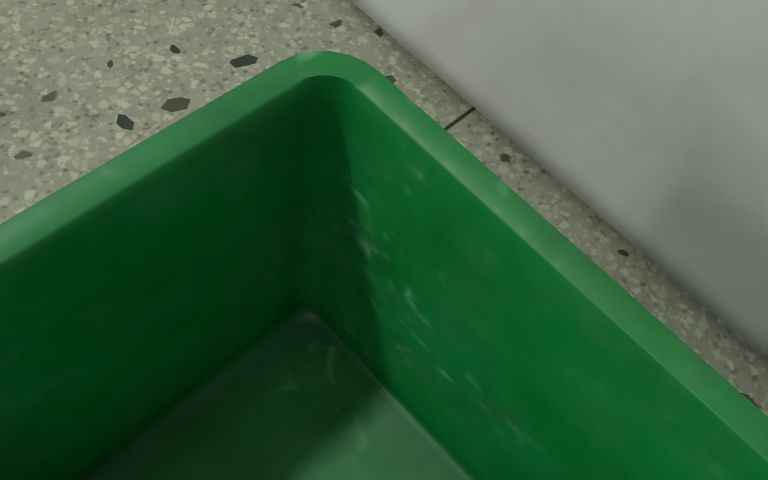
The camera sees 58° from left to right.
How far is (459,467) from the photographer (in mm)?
466

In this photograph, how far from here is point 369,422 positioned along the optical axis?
1.555ft

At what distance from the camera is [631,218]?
86.9 centimetres

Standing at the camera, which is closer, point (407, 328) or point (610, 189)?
point (407, 328)

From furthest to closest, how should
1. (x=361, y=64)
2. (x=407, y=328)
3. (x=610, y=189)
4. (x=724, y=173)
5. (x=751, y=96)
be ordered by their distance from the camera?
(x=610, y=189), (x=724, y=173), (x=751, y=96), (x=407, y=328), (x=361, y=64)

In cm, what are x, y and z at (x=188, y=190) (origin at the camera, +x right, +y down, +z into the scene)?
(-8.1, -2.1, 28.5)

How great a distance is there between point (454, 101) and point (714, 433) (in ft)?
2.52

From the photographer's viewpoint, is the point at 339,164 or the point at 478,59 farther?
the point at 478,59

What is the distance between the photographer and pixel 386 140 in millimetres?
299

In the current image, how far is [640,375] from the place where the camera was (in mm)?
262

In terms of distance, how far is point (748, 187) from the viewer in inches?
28.28

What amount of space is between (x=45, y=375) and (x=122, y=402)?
0.09 metres

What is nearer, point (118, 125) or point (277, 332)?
point (277, 332)

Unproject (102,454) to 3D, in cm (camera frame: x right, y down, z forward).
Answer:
(-17.5, 13.3, 42.7)

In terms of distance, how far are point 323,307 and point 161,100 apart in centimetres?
53.3

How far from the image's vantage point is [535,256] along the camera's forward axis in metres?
0.27

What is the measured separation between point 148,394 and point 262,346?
0.315 ft

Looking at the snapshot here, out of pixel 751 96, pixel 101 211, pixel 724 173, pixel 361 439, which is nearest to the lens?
pixel 101 211

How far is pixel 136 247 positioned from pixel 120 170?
0.139 ft

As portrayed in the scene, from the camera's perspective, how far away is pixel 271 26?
99.1 cm

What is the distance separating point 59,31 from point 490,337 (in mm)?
843

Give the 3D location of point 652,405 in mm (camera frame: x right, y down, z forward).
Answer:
(104, 64, 267)

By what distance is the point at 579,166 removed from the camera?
884 millimetres
